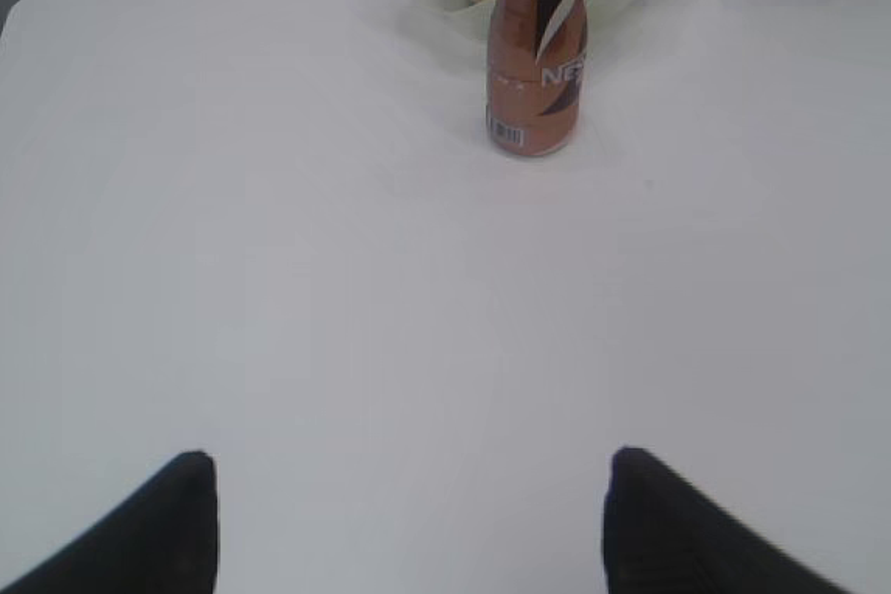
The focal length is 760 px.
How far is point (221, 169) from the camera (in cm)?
50.1
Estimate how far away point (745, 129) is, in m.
0.479
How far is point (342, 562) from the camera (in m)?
0.341
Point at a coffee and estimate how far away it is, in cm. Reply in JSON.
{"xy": [534, 79], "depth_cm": 43.2}
